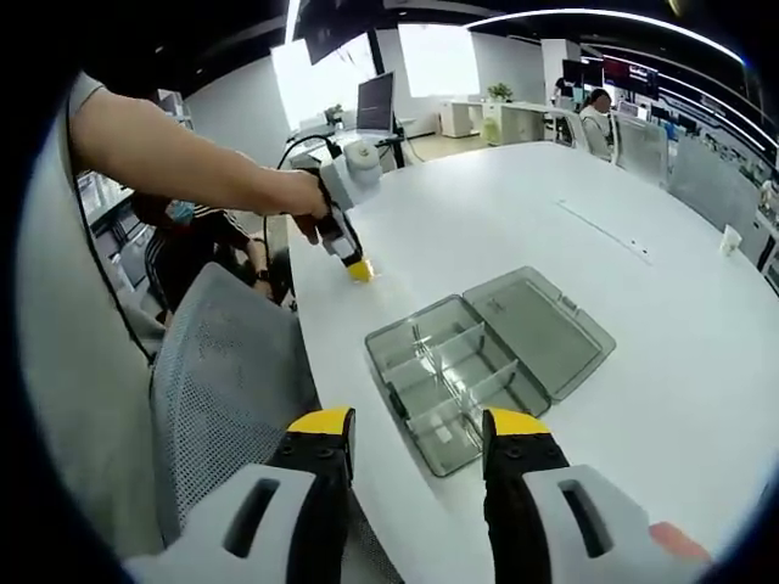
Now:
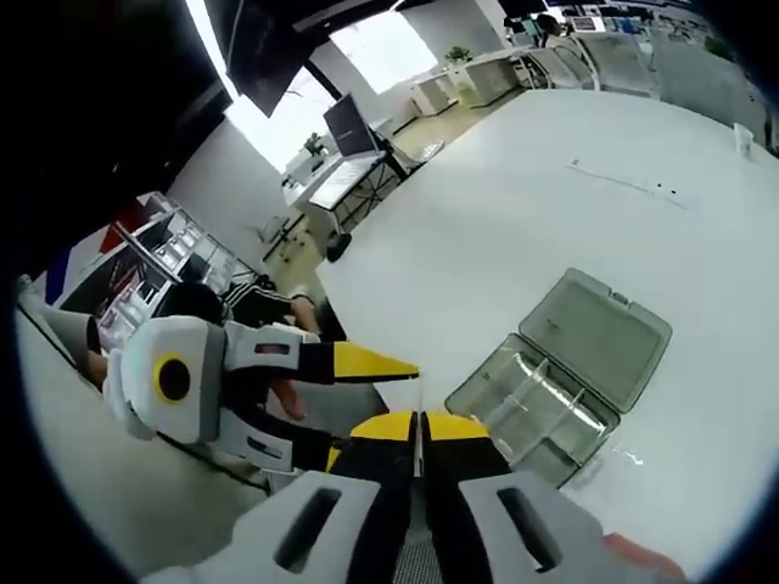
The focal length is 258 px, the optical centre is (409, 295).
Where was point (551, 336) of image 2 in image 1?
[493, 313]
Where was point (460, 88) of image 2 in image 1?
[487, 122]
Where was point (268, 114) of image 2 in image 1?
[313, 62]
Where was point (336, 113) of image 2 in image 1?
[371, 87]
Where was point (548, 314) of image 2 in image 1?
[494, 294]
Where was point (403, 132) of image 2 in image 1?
[416, 141]
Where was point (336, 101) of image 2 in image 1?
[377, 76]
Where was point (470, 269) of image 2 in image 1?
[432, 246]
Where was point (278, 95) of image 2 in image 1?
[331, 48]
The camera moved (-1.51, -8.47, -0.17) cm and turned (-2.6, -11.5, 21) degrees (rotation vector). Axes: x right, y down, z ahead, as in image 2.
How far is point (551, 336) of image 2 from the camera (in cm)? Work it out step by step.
Match in image 1: (493, 313)
Lens distortion: too large to triangulate
Depth by eye: about 26.1 cm
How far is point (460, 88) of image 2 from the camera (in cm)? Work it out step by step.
Match in image 1: (487, 122)
Lens distortion: too large to triangulate
Depth by eye: about 293.8 cm
